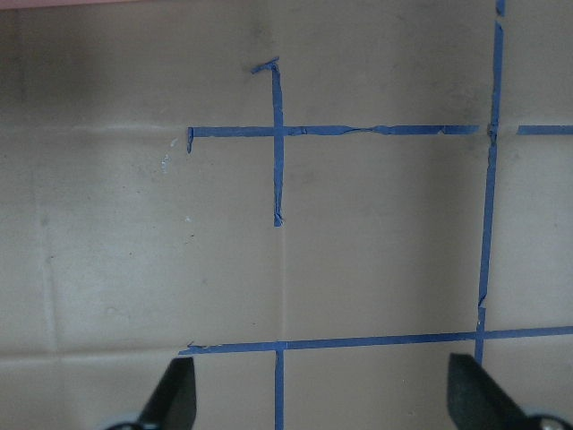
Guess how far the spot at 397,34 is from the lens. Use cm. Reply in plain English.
About 43.4 centimeters from the camera.
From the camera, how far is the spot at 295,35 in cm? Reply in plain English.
Approximately 42.5 centimeters.
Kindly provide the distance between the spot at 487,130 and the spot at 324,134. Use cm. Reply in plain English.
Around 18.1 centimeters.
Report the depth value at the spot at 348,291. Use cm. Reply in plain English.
Estimated at 47.2 centimeters.
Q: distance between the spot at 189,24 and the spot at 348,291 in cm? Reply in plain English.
About 32.8 centimeters apart.
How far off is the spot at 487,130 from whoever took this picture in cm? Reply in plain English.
About 45.7 centimeters.
